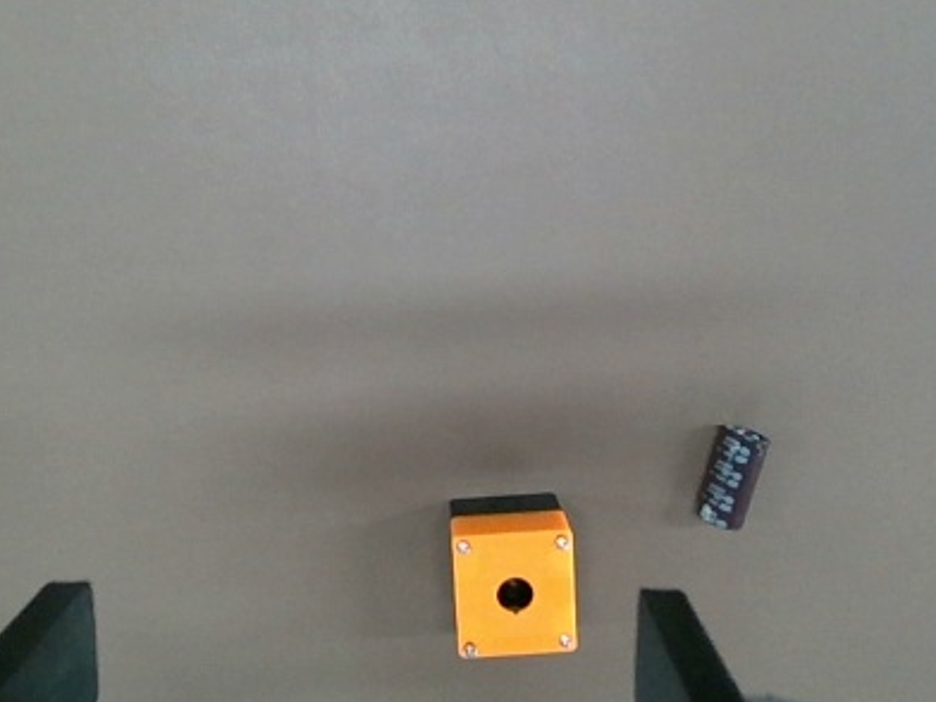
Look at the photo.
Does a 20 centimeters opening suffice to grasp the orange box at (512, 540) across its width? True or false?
true
